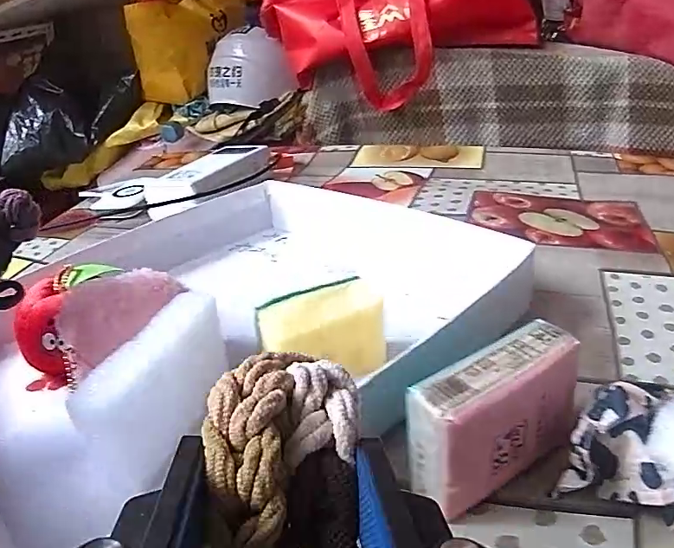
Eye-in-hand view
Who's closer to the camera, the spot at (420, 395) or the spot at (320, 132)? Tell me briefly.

The spot at (420, 395) is closer to the camera.

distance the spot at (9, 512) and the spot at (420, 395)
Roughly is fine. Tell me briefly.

183 millimetres or so.

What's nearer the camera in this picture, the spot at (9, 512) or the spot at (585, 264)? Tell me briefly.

The spot at (9, 512) is the nearer one.

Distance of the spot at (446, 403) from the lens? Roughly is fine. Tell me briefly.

The camera is 168 millimetres from the spot at (446, 403).

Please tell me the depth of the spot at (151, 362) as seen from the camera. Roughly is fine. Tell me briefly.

Roughly 199 millimetres from the viewpoint.

